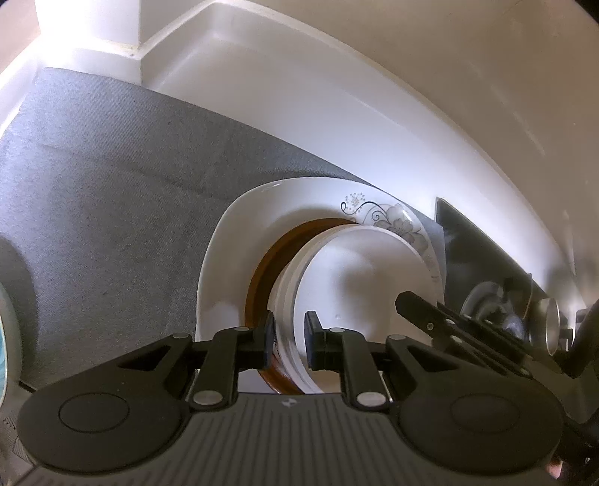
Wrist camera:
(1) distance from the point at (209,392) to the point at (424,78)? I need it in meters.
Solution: about 0.347 m
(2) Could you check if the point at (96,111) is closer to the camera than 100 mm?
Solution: no
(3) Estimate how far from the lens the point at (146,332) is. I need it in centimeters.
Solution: about 16.4 cm
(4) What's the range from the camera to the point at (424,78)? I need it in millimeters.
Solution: about 248 mm
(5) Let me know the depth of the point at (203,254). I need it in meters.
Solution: about 0.189 m
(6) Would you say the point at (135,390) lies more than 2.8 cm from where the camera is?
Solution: yes
